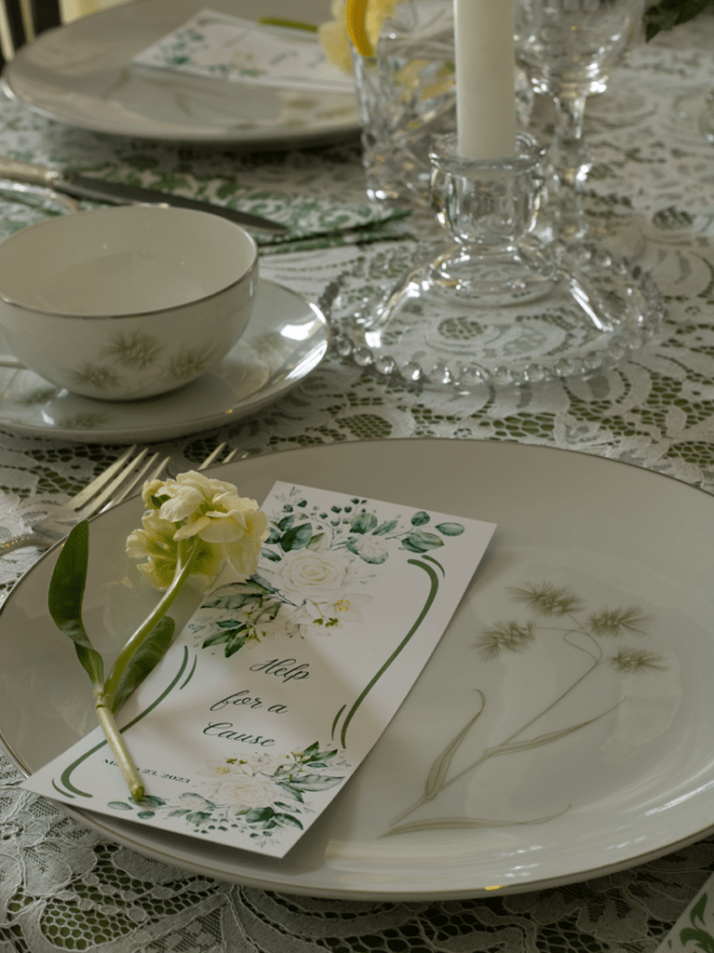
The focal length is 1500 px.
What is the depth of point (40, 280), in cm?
65.8
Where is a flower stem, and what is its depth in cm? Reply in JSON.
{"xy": [152, 620], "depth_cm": 46.7}
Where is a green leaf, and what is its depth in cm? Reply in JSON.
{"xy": [74, 599], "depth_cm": 46.5}
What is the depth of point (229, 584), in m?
0.500
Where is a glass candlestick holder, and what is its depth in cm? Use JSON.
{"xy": [496, 289], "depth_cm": 69.4}
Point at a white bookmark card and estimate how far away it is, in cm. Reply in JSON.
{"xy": [282, 673], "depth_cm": 46.4}
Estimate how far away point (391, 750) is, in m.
0.439
